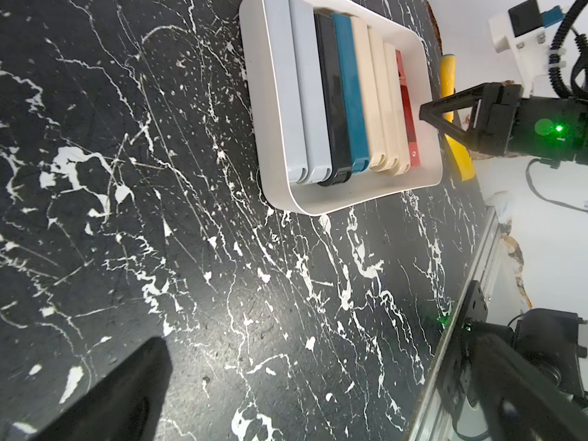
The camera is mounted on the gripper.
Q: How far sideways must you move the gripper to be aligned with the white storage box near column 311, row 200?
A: Left by 11 millimeters
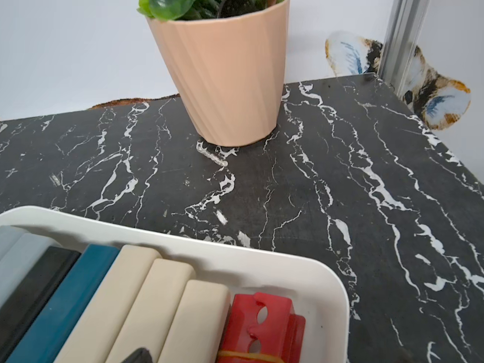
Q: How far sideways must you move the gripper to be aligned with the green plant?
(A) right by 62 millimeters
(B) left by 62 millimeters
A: B
